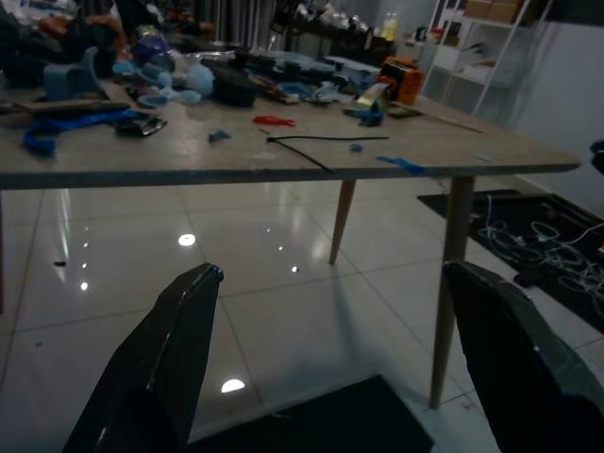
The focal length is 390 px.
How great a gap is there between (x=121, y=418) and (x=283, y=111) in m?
0.620

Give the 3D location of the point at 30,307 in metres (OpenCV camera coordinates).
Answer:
(-0.763, 0.226, 1.052)

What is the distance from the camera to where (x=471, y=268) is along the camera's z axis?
0.323 ft

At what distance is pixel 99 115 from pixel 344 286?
3.439ft

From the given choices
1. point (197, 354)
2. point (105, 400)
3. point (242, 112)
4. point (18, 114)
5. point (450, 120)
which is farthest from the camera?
point (450, 120)

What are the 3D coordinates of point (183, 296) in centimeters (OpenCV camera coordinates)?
(-2.8, 1.6, 8.7)

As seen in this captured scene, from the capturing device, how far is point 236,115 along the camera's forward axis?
0.567m

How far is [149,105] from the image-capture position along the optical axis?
1.721 feet

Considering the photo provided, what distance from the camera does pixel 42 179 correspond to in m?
0.334

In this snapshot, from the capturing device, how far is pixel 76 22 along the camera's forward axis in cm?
52.9

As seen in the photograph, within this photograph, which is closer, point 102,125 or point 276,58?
point 102,125

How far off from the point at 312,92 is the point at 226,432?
762 mm

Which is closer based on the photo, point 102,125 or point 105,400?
point 105,400

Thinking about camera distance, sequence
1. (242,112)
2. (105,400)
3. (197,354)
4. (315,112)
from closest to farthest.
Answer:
1. (105,400)
2. (197,354)
3. (242,112)
4. (315,112)

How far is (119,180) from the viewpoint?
0.365 meters

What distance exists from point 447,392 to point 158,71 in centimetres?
105.5

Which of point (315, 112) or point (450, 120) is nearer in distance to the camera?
point (315, 112)

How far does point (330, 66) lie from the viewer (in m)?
0.898

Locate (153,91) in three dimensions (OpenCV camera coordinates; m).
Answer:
(-0.226, -0.200, 0.566)

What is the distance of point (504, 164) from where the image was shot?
1.983 feet

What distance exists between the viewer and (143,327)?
0.077 metres

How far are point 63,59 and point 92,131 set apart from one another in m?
0.150

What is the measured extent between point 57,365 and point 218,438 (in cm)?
43.7
